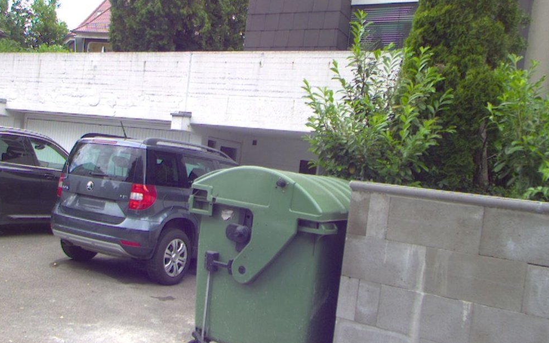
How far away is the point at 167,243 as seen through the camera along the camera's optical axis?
6.25 m

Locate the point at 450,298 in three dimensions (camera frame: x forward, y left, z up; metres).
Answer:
(3.14, -0.97, -0.68)

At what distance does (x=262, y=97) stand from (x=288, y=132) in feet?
2.56

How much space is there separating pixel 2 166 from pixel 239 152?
5.62 metres

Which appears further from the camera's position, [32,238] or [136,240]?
[32,238]

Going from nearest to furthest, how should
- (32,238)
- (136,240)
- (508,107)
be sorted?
1. (508,107)
2. (136,240)
3. (32,238)

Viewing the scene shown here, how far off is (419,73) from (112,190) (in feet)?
11.4

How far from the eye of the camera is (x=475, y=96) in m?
4.93

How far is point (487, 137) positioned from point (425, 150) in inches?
45.2

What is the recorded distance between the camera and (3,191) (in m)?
7.75

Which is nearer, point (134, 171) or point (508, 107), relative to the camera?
point (508, 107)

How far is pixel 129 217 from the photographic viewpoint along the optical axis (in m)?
6.04

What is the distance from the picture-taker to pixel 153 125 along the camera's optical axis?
11.5 meters

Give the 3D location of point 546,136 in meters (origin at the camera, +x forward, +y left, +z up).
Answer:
(4.30, -1.98, 0.24)

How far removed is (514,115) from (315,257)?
6.95 feet

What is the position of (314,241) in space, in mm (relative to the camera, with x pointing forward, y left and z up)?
(3463, -239, -421)

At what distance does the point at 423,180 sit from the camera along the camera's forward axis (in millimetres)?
5514

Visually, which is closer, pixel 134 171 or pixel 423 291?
pixel 423 291

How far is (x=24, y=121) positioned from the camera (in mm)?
13165

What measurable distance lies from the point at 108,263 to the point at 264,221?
454 cm

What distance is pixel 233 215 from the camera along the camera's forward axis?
12.3 feet

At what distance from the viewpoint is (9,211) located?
7.90 meters

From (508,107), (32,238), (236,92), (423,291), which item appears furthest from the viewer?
(236,92)
